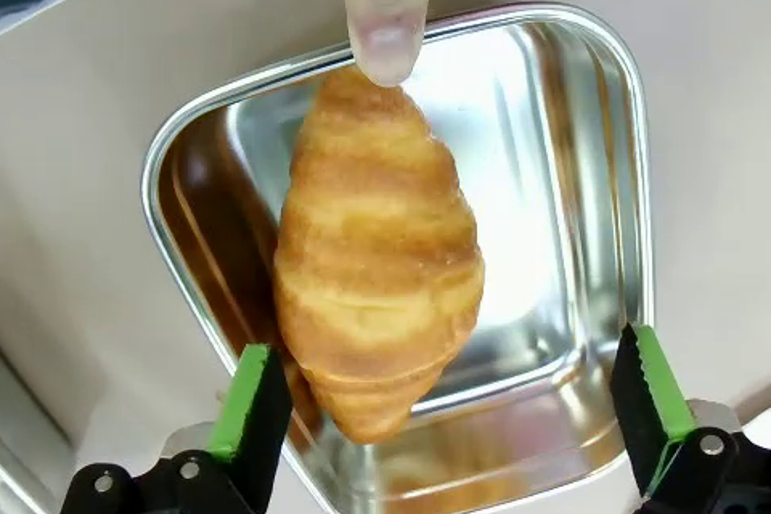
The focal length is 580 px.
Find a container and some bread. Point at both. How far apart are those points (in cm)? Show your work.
Container: pixel (529, 90), depth ≈ 18.5 cm
Bread: pixel (379, 267), depth ≈ 16.4 cm
Gap across the image ≈ 7.2 cm
Depth gap = 18.5 - 16.4 = 2.1 cm
Total distance = √(gap across the image² + depth gap²) = √(7.2² + 2.1²) = 7.5 cm
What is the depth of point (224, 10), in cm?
16.8
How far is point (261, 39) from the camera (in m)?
0.17
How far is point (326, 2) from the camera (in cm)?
17.2
